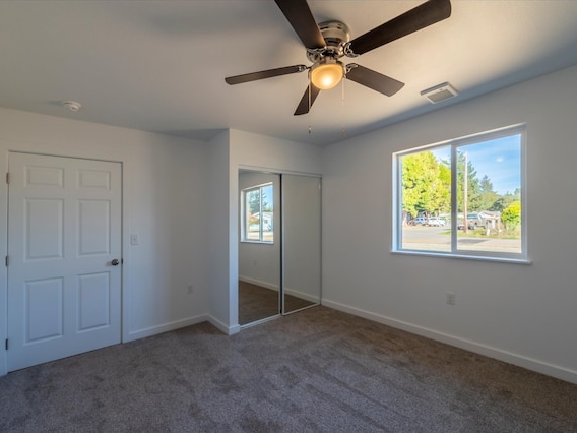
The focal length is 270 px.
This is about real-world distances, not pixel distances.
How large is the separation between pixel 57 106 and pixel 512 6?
11.4 ft

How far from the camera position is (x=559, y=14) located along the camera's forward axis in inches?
64.1

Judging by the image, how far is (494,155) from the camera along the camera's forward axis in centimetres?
275

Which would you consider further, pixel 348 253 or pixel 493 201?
pixel 348 253

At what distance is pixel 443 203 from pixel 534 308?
1.21m

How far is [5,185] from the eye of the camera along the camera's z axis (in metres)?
2.38

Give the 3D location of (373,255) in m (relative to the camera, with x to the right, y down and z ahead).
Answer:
(1.10, 0.51, 3.61)

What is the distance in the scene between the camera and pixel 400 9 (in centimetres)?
150

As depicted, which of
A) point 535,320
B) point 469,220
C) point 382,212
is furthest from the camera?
point 382,212

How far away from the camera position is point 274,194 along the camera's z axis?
3924mm

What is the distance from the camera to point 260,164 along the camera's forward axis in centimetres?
349

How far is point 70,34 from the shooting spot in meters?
1.53

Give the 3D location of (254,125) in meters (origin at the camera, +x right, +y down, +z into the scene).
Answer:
(-0.41, -1.06, 3.15)

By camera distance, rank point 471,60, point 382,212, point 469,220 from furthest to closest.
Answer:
point 382,212 → point 469,220 → point 471,60

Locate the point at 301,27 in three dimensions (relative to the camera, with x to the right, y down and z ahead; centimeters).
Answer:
(6, -91, 132)

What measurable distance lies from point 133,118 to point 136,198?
2.96ft

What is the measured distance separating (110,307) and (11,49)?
2449 mm

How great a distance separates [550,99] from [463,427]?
2598 millimetres

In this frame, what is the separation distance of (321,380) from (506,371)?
161 cm

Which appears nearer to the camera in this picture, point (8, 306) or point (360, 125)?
point (8, 306)

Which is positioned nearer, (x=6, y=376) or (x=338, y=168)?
(x=6, y=376)

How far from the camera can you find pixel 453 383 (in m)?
2.26

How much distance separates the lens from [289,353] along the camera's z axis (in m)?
2.73
